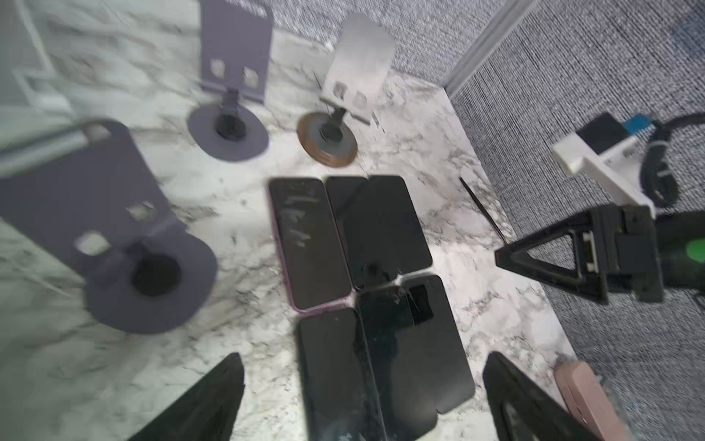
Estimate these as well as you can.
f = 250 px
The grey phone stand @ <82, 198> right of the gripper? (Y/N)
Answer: N.
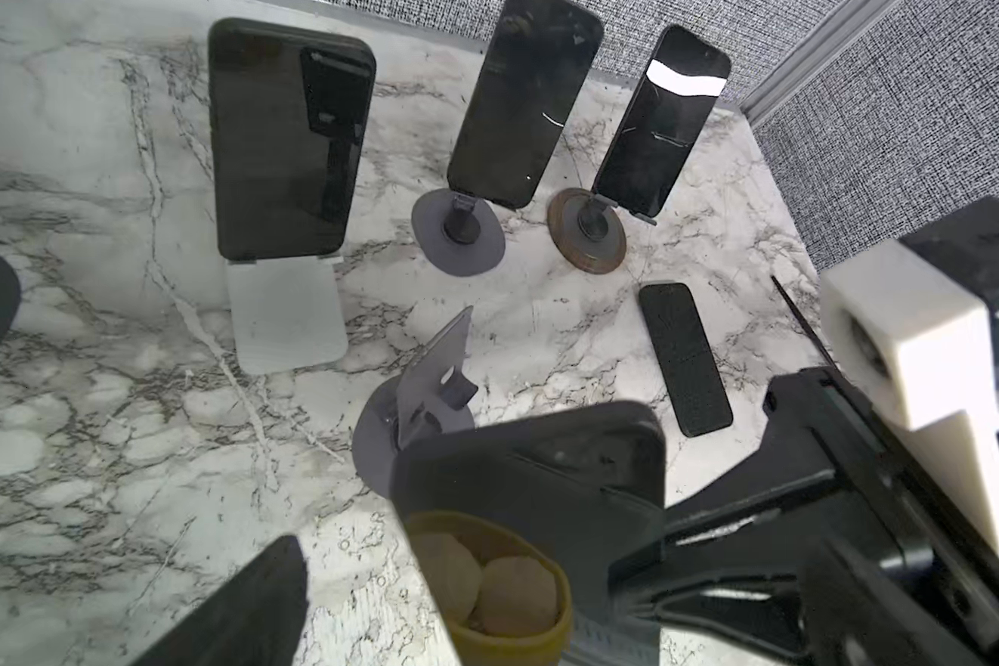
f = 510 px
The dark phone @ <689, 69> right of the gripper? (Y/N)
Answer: Y.
